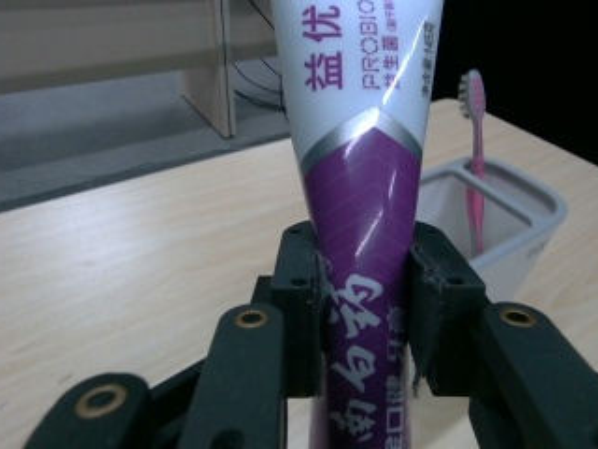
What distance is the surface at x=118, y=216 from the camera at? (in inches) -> 15.5 inches
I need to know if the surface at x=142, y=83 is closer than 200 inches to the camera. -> Yes
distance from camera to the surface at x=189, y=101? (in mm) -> 2076 millimetres
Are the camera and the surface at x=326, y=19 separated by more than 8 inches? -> No
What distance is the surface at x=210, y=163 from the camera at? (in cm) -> 47.2 centimetres
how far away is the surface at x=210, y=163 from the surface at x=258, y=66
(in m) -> 1.872 metres
